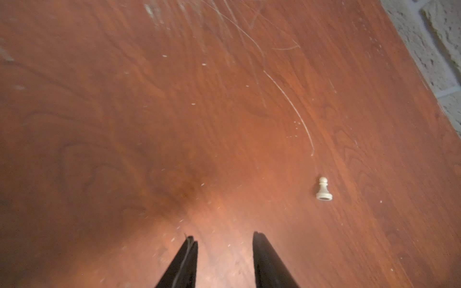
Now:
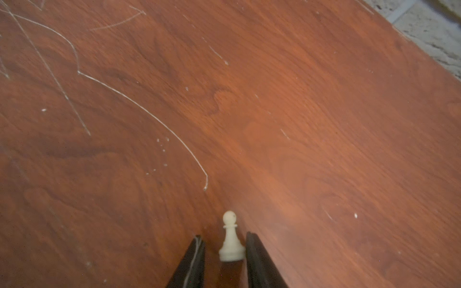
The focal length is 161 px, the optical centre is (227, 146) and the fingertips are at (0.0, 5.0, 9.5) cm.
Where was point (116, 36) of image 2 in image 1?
[283, 56]
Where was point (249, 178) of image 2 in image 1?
[333, 159]
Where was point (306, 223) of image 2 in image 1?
[355, 193]
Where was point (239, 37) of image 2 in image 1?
[345, 78]
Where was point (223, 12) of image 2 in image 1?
[340, 59]
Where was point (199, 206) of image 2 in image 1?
[307, 163]
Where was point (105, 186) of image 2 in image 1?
[268, 135]
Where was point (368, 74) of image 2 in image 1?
[412, 127]
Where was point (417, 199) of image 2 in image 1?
[416, 208]
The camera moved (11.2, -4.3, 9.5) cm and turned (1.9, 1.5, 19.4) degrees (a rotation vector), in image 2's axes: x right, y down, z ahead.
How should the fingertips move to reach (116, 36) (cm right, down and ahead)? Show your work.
In image 1: (283, 56)
Lens distortion: small
Corrected for the turn = (283, 56) rotated by (-1.9, -1.5, -19.4) degrees = (246, 51)
Disparity in x = 246 − 116 = 130 px
Pixels from centre = 246 − 227 = 19 px
Depth = (focal length × move right − pixels from centre × move ahead) / disparity = (161 × 11.2 − 19 × 9.5) / 130 = (1803.2 − 180.5) / 130 = 1622.7 / 130 = 12.5 cm
Right of the camera ≈ -8.7 cm
Down from the camera ≈ -8.1 cm
From the fingertips = (right, down, depth) − fingertips = (-8.7, -8.1, 12.5) − (0.0, 5.0, 9.5) = (-8.7, -13.1, 3.0) cm
If I closed now, would that point be between the fingertips? no
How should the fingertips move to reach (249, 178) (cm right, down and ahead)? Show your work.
In image 1: (333, 159)
Lens distortion: small
Corrected for the turn = (333, 159) rotated by (-1.9, -1.5, -19.4) degrees = (326, 129)
Disparity in x = 326 − 249 = 77 px
Pixels from centre = 326 − 227 = 99 px
Depth = (focal length × move right − pixels from centre × move ahead) / disparity = (161 × 11.2 − 99 × 9.5) / 77 = (1803.2 − 940.5) / 77 = 862.7 / 77 = 11.2 cm
Right of the camera = (x − centre x) × depth / focal length = (249 − 227) × 11.2 / 161 = 1.5 cm
Down from the camera = (y − centre y) × depth / focal length = (178 − 146) × 11.2 / 161 = 2.2 cm
From the fingertips = (right, down, depth) − fingertips = (1.5, 2.2, 11.2) − (0.0, 5.0, 9.5) = (1.5, -2.8, 1.7) cm
If I closed now, would that point be between the fingertips? no
